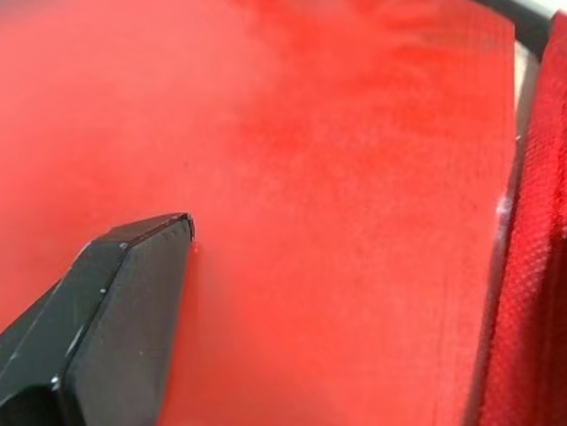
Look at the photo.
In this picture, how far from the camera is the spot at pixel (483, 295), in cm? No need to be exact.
10 centimeters
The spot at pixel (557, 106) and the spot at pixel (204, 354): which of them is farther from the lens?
The spot at pixel (557, 106)
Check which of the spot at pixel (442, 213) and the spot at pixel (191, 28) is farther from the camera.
The spot at pixel (191, 28)
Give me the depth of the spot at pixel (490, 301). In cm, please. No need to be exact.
10 centimeters
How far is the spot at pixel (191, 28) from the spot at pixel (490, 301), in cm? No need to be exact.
10 centimeters
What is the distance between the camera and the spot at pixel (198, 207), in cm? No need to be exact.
11 centimeters
